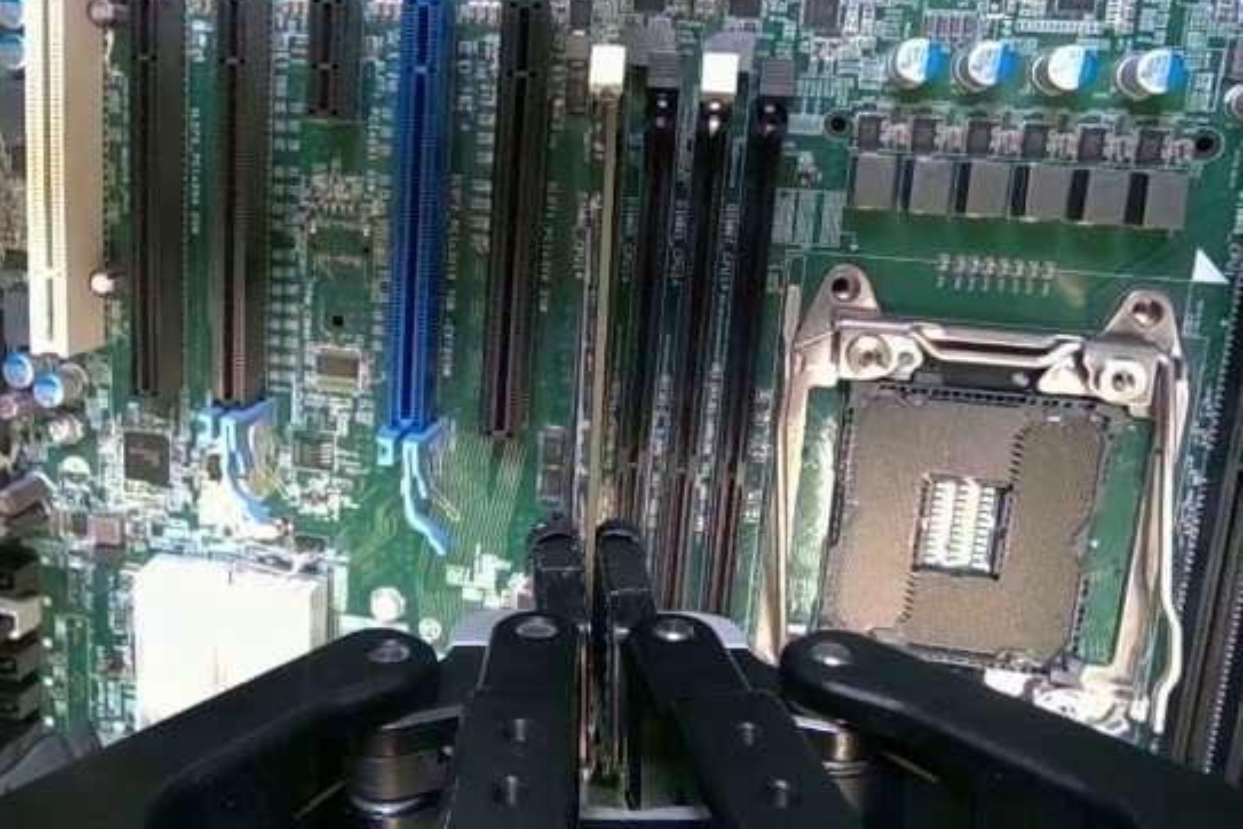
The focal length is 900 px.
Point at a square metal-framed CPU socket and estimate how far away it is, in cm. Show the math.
Pixel: (971, 509)
Opposite edges: (775, 478), (1172, 511)
Span in pixels = sqrt((1172 - 775)^2 + (511 - 478)^2) = 398 px
Actual span ≈ 7.5 cm
Depth = focal length * actual span / span in pixels = 900 * 7.5 / 398 = 17.0 cm
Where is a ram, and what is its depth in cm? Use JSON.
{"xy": [596, 303], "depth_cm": 18.9}
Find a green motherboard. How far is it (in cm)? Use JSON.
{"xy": [328, 326], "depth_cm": 20.3}
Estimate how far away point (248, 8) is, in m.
0.187
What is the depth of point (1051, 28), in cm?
16.9
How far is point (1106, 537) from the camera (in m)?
0.179
